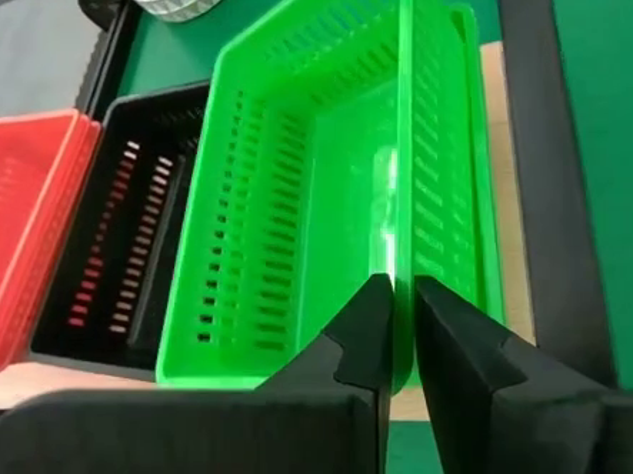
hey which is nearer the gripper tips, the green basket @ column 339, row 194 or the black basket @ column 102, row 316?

The green basket.

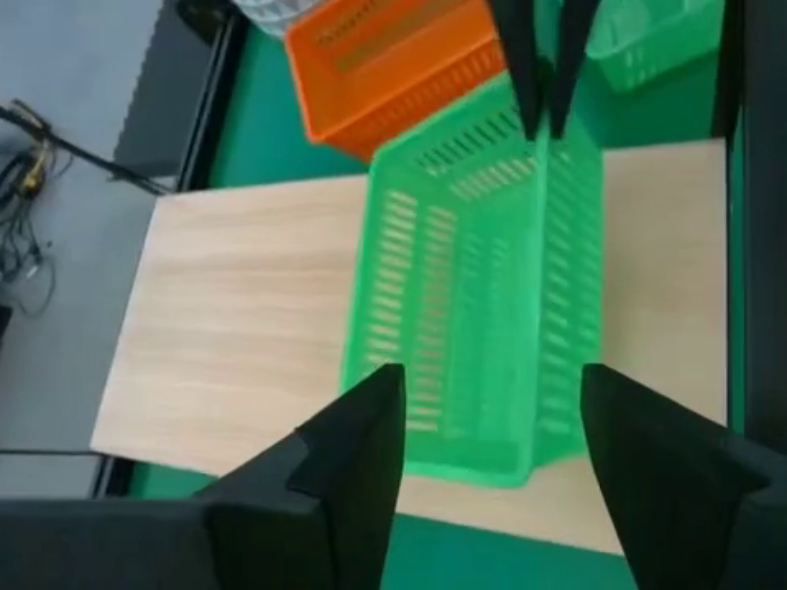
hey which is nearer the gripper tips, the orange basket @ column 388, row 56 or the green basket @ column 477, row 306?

The green basket.

